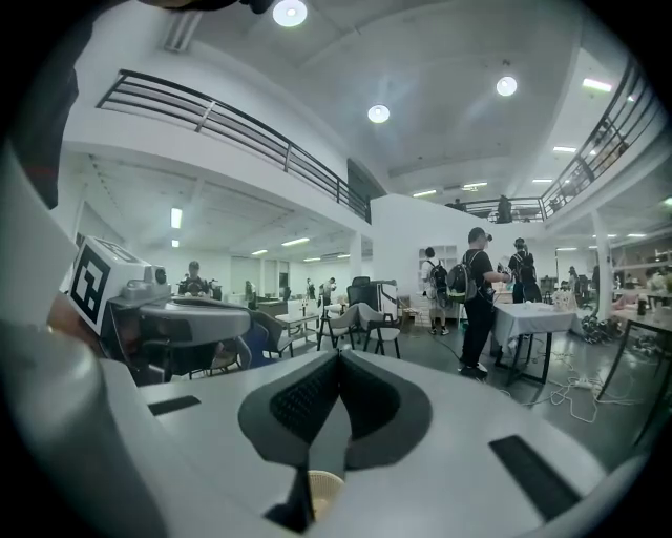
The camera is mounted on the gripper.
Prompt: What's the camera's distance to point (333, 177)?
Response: Roughly 3.80 m

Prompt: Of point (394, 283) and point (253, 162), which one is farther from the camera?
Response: Point (394, 283)

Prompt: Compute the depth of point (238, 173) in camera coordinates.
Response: Roughly 1.74 m

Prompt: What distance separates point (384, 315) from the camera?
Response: Roughly 2.15 m

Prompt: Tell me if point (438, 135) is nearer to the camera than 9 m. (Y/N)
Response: Y

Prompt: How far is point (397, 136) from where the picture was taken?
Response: Roughly 4.27 m

